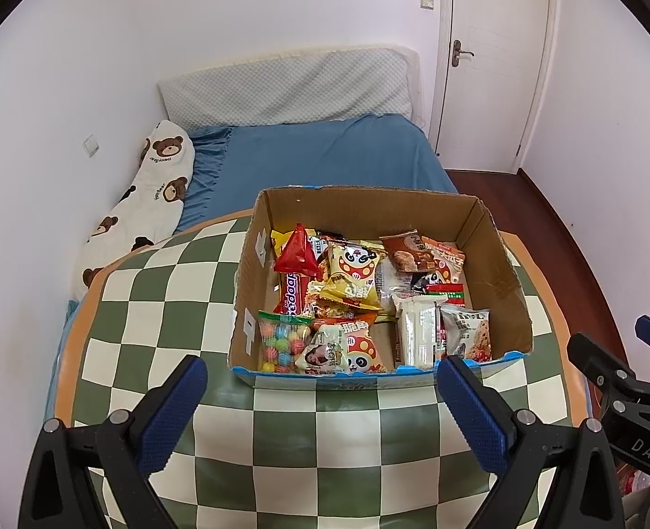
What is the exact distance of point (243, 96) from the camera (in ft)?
4.53

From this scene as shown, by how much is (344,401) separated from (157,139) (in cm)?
148.5

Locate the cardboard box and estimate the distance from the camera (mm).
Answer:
[497, 279], 328 mm

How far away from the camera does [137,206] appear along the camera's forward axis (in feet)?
3.31

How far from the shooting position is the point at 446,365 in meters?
0.10

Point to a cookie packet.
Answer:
(468, 334)

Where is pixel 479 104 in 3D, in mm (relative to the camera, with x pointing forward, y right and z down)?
(1491, 1055, -1099)

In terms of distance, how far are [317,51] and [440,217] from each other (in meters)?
1.38

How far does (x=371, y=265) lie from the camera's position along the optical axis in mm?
362

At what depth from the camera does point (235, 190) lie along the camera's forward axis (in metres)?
1.15

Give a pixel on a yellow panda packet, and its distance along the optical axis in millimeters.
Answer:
(355,275), 355 millimeters

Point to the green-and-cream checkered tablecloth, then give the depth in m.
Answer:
[319, 458], 0.284 m

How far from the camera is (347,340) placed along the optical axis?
31.8cm

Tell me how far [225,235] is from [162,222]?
717mm

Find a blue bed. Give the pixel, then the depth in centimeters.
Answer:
[319,160], 124.0 centimeters

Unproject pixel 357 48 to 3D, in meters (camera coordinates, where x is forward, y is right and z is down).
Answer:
(1.215, 0.187, -1.185)

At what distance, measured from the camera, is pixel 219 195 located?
1.14 metres

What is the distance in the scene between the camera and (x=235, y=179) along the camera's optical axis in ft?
3.93

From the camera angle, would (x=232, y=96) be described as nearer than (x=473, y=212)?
No

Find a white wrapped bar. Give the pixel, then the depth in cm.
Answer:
(418, 337), 32.2 cm

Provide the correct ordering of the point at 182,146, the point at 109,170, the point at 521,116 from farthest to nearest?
the point at 521,116 > the point at 182,146 > the point at 109,170

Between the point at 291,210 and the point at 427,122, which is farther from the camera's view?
the point at 427,122

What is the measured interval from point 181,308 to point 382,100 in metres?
1.57
